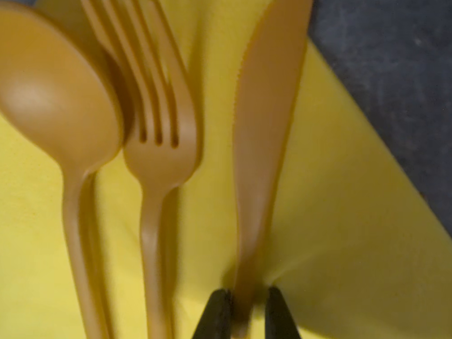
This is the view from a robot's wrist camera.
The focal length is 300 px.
The left-right offset of the smooth serrated knife at 267,125 with respect to the end effector is 6 mm right.
The forward distance from the fingertips along the approach axis to the smooth serrated knife at 267,125 is 7 mm.
Per the wrist feed, pointing the jaws at the smooth serrated knife at 267,125 needs a move up.
